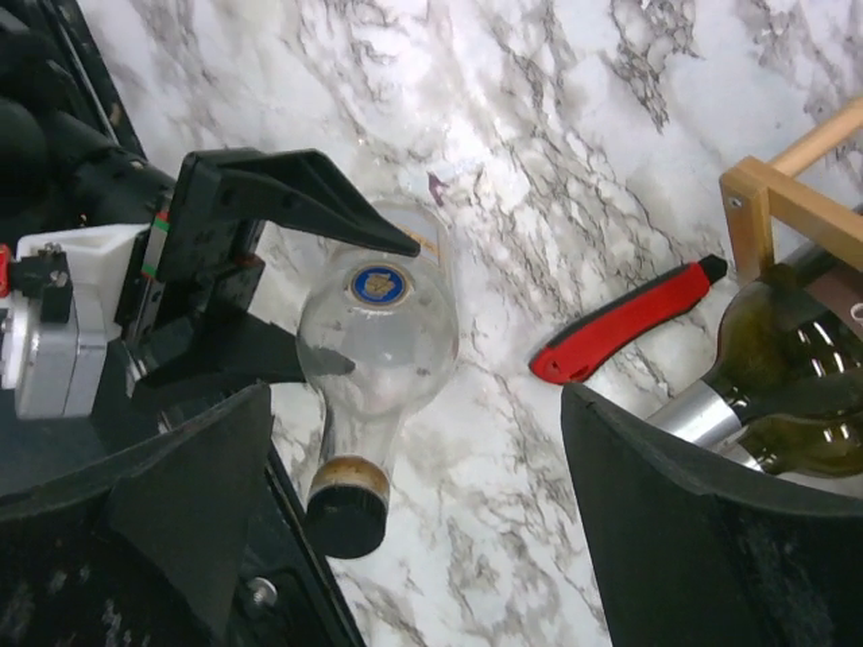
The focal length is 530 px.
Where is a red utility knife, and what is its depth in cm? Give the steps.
Location: (580, 349)
Opposite edges: (540, 376), (718, 257)
Size in pixels = √((718 - 540)² + (376 - 257)²) = 214 px
Actual size ≈ 15.8 cm
Depth = focal length × actual size / size in pixels = 530 × 15.8 / 214 = 39.1 cm
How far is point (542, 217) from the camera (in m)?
0.401
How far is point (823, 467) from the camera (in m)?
0.305
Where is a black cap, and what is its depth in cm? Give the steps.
Location: (345, 515)
Opposite edges: (305, 522), (384, 522)
Size in pixels = 384 - 305 = 79 px
Actual size ≈ 2.7 cm
Depth = focal length × actual size / size in pixels = 530 × 2.7 / 79 = 18.1 cm
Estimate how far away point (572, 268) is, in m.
0.403
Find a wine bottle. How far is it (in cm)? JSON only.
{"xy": [784, 380], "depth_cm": 23.1}
